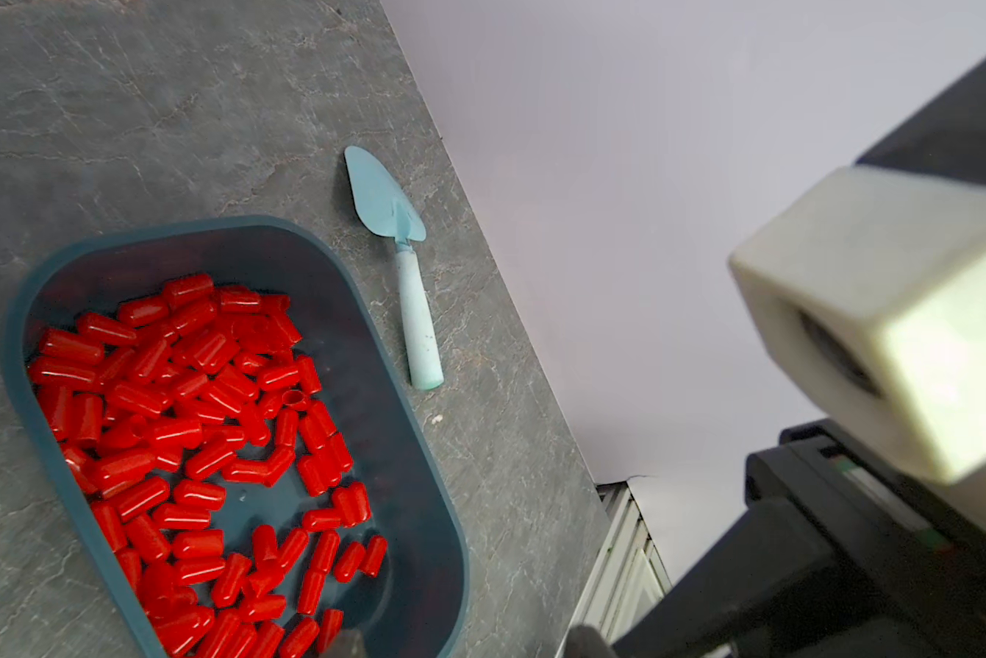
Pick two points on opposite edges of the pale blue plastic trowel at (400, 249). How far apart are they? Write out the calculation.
Actual span ≈ 19.2 cm
Edge pixels: (369, 152), (443, 381)
Span in the image = √((443 - 369)² + (381 - 152)²) = 241 px
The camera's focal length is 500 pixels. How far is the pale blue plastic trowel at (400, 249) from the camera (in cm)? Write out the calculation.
Depth = focal length × actual span / span in the image = 500 × 19.2 / 241 = 39.8 cm
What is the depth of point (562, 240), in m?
0.519
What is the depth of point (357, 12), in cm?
45.9
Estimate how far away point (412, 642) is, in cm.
28.3
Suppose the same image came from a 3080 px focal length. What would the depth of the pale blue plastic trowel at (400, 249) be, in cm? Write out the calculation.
Depth = focal length × actual span / span in the image = 3080 × 19.2 / 241 = 245.4 cm
